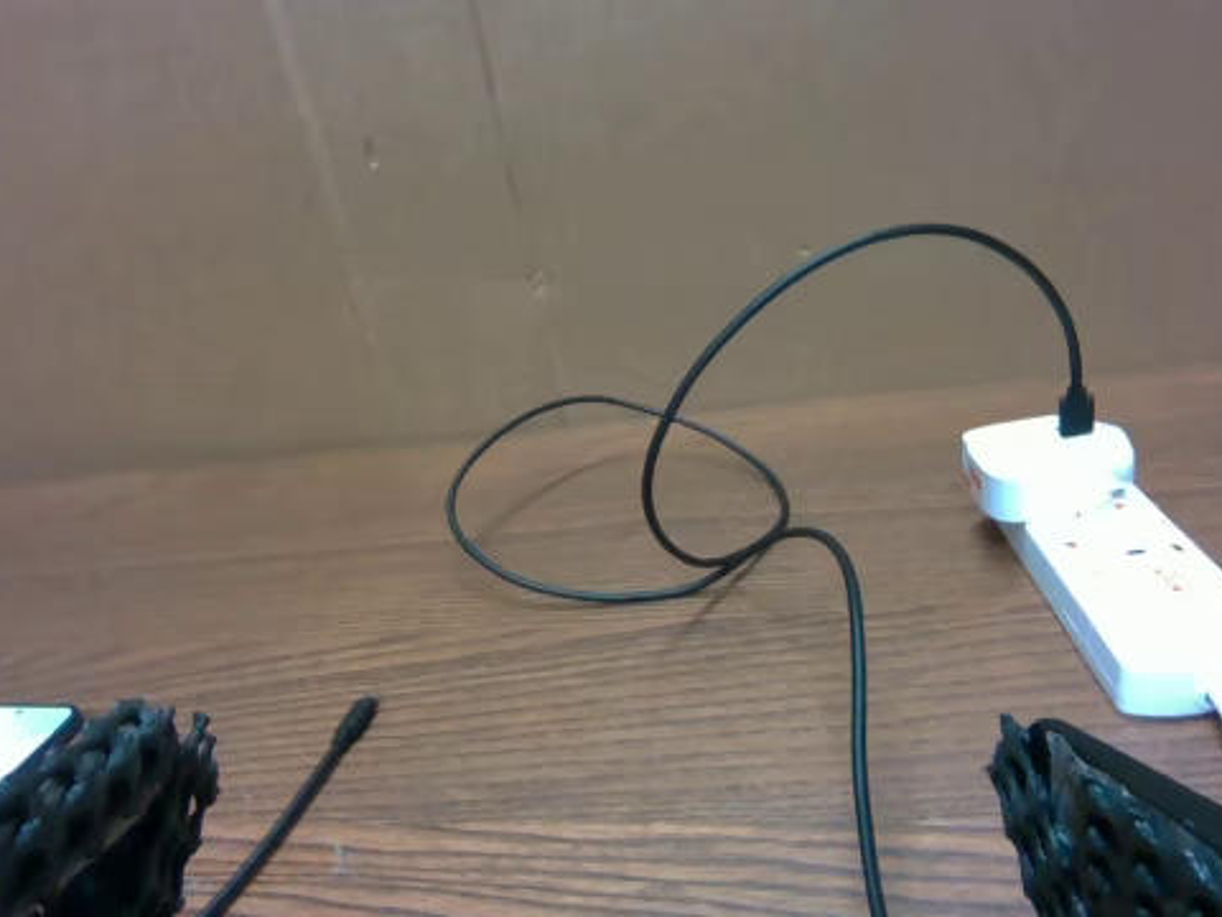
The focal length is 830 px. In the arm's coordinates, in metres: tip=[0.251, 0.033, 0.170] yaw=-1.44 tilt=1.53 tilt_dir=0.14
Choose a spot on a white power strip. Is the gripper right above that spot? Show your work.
White power strip: pixel (1187, 648)
Spot straight below the gripper: below the image
Offset right in the image ≈ 0.185 m
Offset up in the image ≈ 0.169 m
Image right, in the arm's axes = (cos(yaw), sin(yaw)) = (cos(-1.44), sin(-1.44)) = (0.130, -0.991)
Image up, in the arm's axes = (-sin(yaw), cos(yaw)) = (0.991, 0.130)
Move = offset right × image right + offset up × image up = 0.185 × (0.130, -0.991) + 0.169 × (0.991, 0.130) = (0.192, -0.161) m
New position = tip + move = (0.251, 0.033) + (0.192, -0.161) = (0.443, -0.128) m
Distance to move = √(0.192² + (-0.161)²) = 0.251 m
Lined up (within 0.02 m)? 0.251 ≥ 0.02, so no
